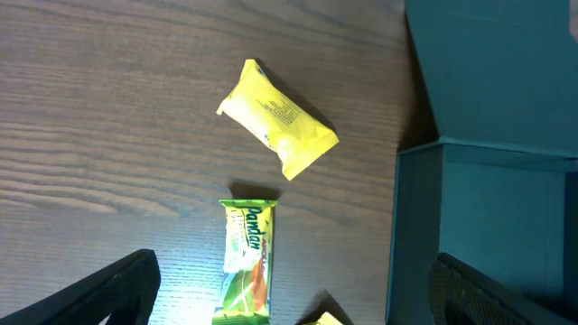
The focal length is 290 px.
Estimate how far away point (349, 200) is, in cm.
30.8
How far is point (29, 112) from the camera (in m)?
0.288
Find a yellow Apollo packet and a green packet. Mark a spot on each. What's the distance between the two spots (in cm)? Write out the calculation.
Yellow Apollo packet: at (293, 134), depth ~ 27.5 cm
Green packet: at (244, 307), depth ~ 27.0 cm
Offset across the image ~ 16.6 cm
Depth offset = 27.5 - 27.0 = 0.5 cm
Straight-line distance = sqrt(offset across the image**2 + depth offset**2) = sqrt(16.6**2 + 0.5**2) = 16.6 cm
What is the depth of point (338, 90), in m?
0.316
